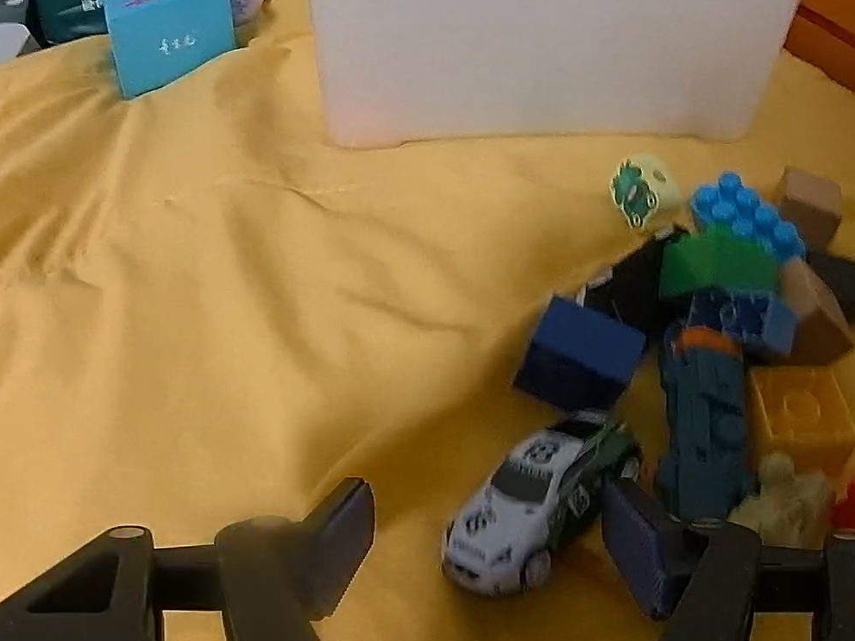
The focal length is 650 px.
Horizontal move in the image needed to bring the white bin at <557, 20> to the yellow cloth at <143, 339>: left.
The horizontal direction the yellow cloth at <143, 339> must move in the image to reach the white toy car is right.
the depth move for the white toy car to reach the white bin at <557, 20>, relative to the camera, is farther
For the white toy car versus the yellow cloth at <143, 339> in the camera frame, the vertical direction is down.
